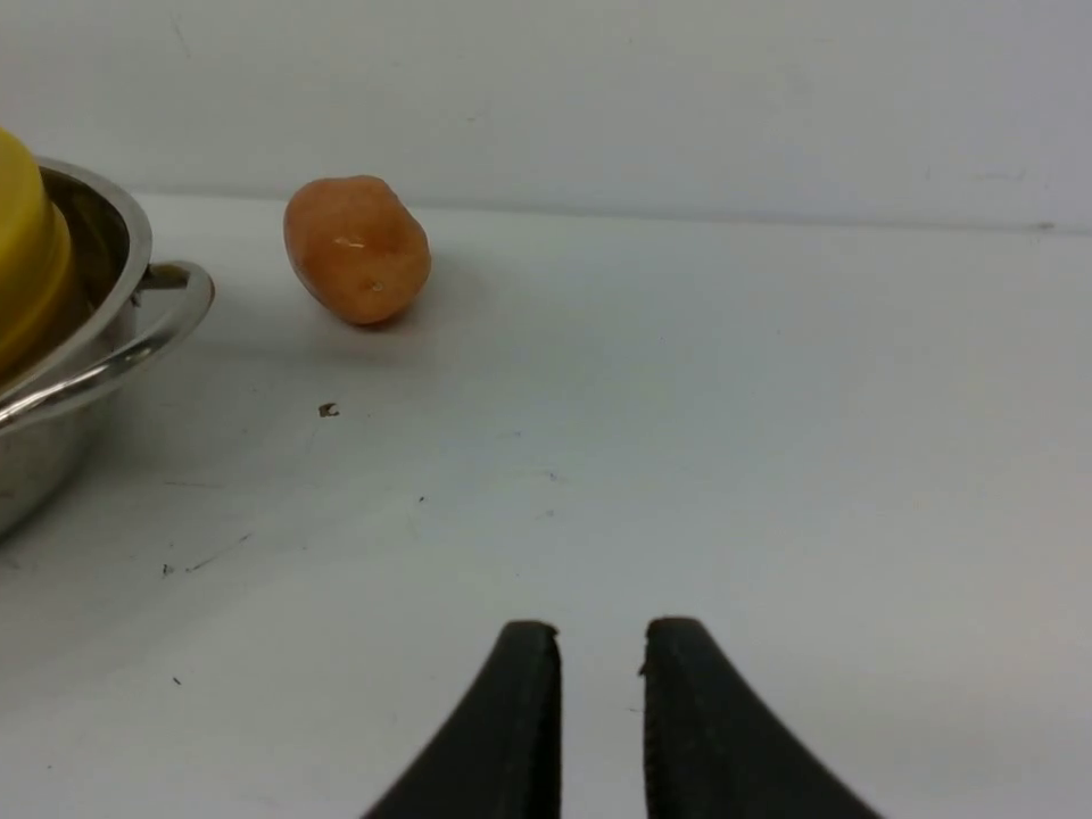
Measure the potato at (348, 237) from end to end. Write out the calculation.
True size ~ 6.2 cm
Endpoints: (306, 185), (405, 308)
Size in the image = sqrt((405 - 306)**2 + (308 - 185)**2) = 158 px
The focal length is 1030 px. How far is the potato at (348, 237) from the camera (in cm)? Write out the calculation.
Depth = focal length * true size / size in the image = 1030 * 6.2 / 158 = 40.4 cm
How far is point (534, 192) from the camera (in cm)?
52.2
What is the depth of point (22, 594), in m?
0.319
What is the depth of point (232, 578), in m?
0.325
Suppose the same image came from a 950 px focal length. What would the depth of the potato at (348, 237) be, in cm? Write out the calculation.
Depth = focal length * true size / size in the image = 950 * 6.2 / 158 = 37.3 cm
